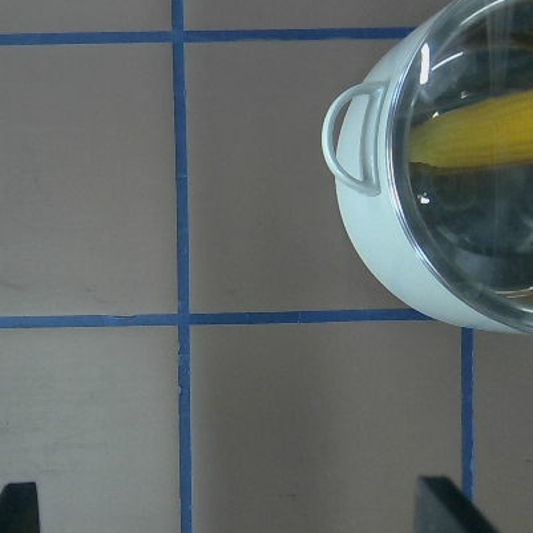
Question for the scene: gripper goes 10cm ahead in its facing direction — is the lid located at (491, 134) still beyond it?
yes
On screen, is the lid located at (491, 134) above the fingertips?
Yes.
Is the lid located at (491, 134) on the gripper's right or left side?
The lateral correction needed for the lid located at (491, 134) is to the right.
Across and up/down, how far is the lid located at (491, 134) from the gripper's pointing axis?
Aligning the claw with the lid located at (491, 134) in the gripper frame takes 21.0cm right and 12.5cm up.
